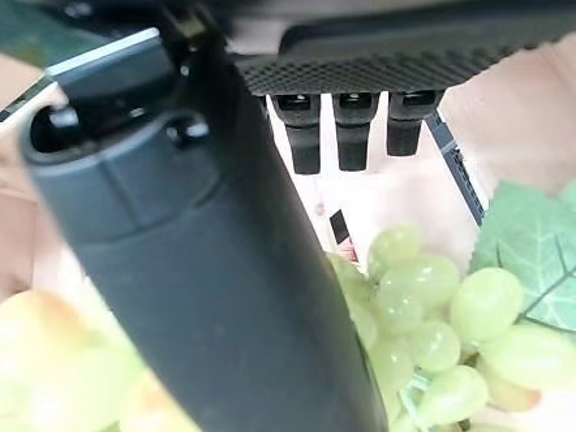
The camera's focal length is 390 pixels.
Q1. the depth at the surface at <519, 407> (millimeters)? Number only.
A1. 159

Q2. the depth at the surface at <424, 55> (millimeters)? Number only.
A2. 60

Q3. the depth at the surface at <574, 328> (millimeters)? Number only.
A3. 149

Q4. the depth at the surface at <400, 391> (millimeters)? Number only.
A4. 141

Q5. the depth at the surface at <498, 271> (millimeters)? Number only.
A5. 147

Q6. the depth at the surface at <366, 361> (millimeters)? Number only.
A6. 101

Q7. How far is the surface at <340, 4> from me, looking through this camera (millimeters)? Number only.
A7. 47

